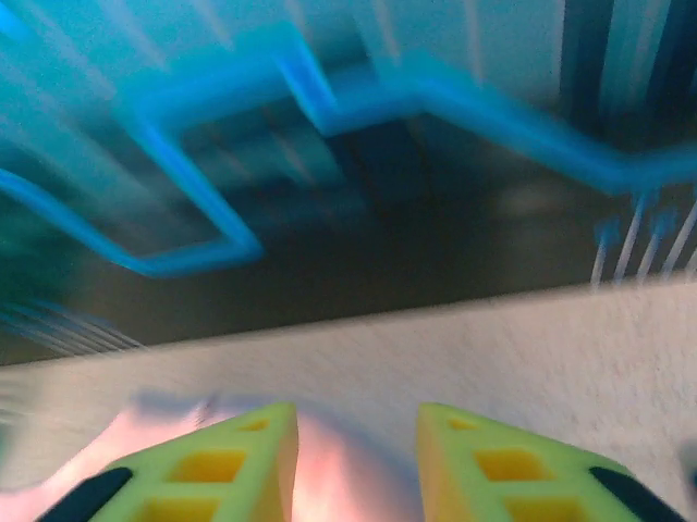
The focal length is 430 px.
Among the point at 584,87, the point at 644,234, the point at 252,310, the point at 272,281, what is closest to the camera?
the point at 584,87

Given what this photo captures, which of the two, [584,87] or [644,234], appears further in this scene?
[644,234]

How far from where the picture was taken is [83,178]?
0.28 meters

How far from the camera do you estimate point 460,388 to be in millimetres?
376

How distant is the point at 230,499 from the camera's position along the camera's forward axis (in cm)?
5.7

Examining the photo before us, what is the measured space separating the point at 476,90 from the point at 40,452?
0.59m

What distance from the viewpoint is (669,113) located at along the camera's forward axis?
0.747 feet

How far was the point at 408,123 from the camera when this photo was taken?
237 millimetres

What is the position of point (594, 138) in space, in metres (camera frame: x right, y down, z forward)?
(0.140, -0.073, 0.243)

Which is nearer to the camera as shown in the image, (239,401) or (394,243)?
(394,243)

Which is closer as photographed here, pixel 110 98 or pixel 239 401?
pixel 110 98

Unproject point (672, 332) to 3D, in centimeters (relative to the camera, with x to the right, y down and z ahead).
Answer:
(26.2, 5.4, 34.3)

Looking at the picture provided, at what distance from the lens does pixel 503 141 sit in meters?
0.25

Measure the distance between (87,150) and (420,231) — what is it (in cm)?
22.6

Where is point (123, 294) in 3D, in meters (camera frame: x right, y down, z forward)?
(-0.217, 0.028, 0.407)

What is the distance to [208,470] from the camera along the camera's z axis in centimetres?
7.3

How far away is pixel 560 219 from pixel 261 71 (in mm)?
225

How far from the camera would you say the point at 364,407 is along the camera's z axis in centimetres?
39.5

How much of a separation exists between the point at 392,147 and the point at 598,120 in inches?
4.47

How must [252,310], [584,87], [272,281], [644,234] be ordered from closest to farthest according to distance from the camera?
[584,87], [644,234], [272,281], [252,310]

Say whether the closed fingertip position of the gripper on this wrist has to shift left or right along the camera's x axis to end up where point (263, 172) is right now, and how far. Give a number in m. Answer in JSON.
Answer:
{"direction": "left", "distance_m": 0.057}

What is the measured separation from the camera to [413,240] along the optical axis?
1.079ft

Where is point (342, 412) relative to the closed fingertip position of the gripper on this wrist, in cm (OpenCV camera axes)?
(-0.9, 10.4, 30.7)

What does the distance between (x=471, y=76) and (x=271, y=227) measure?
17.3 cm

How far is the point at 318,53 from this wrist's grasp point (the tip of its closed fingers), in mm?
176

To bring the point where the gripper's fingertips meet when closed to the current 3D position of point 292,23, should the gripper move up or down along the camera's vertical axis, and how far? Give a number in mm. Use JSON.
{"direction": "up", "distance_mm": 144}
